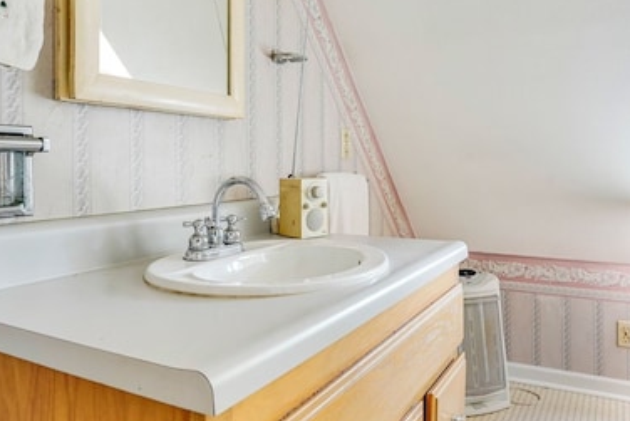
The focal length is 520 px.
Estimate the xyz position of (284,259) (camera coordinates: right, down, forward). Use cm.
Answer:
(-7, 11, 120)

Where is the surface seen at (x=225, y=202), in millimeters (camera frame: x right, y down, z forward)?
(-226, -25, 1339)

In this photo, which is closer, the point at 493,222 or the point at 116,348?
the point at 116,348

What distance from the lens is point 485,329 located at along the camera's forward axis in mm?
2130

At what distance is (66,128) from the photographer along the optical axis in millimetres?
994

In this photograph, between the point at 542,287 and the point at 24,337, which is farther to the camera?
the point at 542,287

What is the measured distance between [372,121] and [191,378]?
175 centimetres

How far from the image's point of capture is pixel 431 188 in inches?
90.1

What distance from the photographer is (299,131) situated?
169cm

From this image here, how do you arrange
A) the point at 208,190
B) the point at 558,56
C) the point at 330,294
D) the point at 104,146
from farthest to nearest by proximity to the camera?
the point at 558,56, the point at 208,190, the point at 104,146, the point at 330,294

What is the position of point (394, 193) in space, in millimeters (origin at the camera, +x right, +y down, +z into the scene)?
(365, -81, 2388)

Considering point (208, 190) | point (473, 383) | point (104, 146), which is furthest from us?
point (473, 383)

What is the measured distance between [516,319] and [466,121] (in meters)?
1.02

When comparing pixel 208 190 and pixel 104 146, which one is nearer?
pixel 104 146

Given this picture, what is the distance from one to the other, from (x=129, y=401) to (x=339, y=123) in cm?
148

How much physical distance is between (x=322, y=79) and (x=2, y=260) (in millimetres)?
1228

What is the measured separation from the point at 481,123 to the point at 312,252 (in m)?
1.06

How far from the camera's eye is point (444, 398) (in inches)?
46.0

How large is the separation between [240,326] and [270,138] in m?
0.96

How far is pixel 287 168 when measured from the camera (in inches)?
64.3

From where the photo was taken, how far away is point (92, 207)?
3.45 feet

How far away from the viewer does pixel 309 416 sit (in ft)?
2.26

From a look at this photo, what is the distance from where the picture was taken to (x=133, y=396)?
592 millimetres
